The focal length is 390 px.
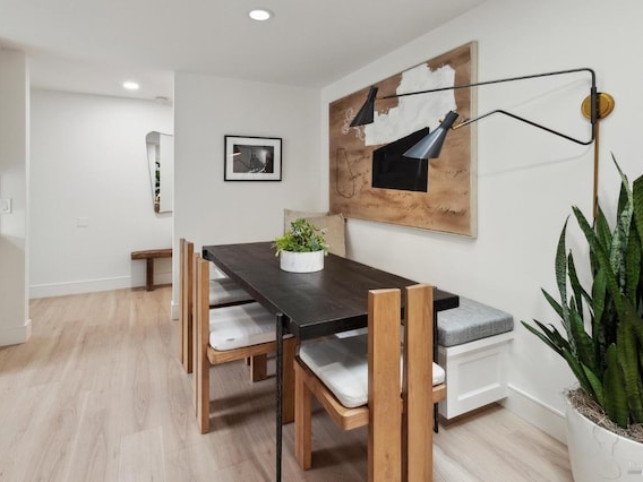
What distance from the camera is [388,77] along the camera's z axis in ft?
10.1

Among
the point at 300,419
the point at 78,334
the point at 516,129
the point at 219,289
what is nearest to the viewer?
the point at 300,419

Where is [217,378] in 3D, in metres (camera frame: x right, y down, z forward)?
(-0.69, 0.91, 2.54)

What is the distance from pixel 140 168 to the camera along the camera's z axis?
475 cm

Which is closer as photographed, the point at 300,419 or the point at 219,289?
the point at 300,419

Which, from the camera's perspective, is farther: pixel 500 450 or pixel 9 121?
pixel 9 121

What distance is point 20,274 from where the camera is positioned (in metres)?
2.99

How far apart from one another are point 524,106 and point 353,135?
167cm

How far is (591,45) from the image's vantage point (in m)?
1.80

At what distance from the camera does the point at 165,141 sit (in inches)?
189

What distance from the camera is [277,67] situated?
3.40 m

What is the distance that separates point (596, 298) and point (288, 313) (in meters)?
1.18

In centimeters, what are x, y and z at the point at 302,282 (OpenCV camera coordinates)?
(-9, 20, 190)

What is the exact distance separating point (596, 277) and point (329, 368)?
1.09m

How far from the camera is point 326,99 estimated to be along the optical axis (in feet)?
13.1

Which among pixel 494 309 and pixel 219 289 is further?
pixel 219 289

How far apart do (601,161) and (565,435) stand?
131 cm

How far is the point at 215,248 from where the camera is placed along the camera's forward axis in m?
2.83

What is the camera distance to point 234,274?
206 cm

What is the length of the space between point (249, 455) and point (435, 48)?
267 centimetres

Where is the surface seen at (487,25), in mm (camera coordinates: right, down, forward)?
(945, -1233, 2266)

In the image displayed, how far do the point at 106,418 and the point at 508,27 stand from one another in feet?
9.92

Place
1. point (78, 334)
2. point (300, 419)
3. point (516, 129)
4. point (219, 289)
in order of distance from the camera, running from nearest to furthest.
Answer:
1. point (300, 419)
2. point (516, 129)
3. point (219, 289)
4. point (78, 334)
